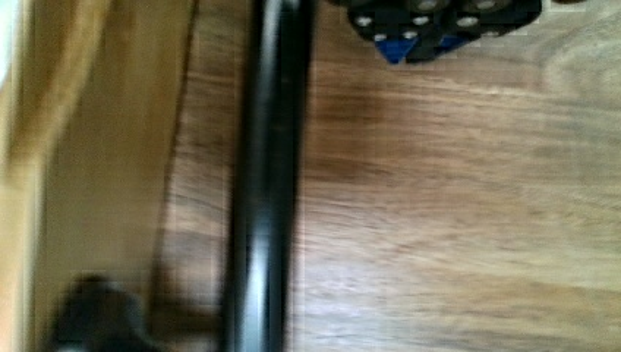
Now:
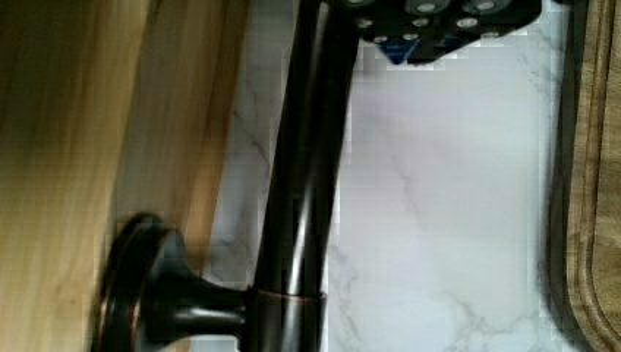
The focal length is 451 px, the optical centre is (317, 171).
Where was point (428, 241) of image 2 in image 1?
out of view
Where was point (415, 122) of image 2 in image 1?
out of view
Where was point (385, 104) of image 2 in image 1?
out of view
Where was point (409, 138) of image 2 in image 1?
out of view
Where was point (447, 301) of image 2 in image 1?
out of view
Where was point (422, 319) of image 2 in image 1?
out of view
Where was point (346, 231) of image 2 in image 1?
out of view
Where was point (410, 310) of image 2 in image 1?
out of view
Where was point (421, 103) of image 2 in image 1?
out of view
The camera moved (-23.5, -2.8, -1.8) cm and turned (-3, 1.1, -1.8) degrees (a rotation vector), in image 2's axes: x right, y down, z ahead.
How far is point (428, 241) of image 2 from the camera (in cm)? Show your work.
Same point in image 1: out of view, so can't triangulate
Estimated depth ≈ 23.0 cm
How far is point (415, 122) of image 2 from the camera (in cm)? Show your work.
Same point in image 1: out of view, so can't triangulate
Estimated depth ≈ 23.6 cm
